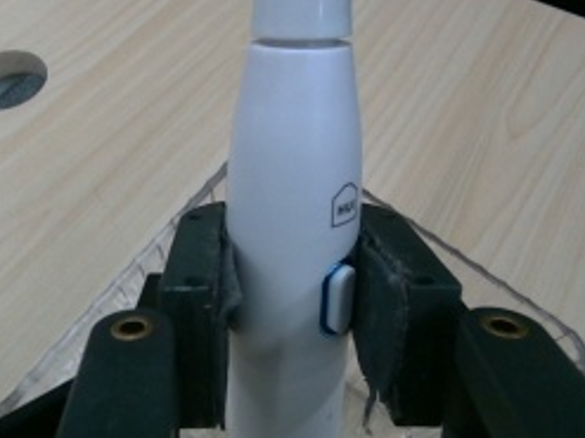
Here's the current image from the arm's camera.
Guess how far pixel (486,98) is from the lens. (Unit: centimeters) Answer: 30.9 cm
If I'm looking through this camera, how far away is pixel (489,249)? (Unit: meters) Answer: 0.255 m
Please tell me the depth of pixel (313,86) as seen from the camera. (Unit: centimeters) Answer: 7.3 cm
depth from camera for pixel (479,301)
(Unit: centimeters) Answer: 24.0 cm
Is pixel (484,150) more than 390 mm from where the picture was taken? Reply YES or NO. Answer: NO
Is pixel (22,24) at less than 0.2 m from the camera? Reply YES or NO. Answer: NO
